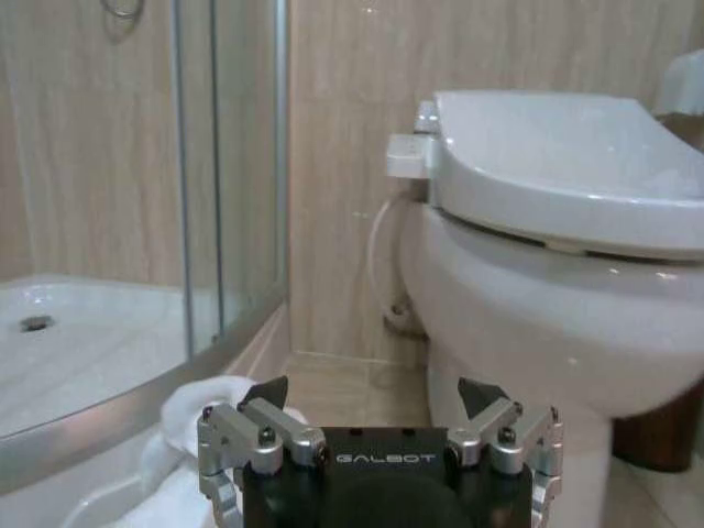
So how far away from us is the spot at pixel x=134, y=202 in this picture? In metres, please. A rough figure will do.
The camera is 1.11 m from the spot at pixel x=134, y=202.

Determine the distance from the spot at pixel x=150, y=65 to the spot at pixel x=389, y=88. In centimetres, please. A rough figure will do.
About 71 cm apart.

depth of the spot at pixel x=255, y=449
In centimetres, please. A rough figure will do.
Roughly 12 cm from the viewpoint.

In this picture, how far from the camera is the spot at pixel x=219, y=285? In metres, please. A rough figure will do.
Depth: 0.73 m.

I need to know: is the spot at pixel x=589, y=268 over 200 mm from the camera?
Yes.

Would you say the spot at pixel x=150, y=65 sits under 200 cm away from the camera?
Yes.

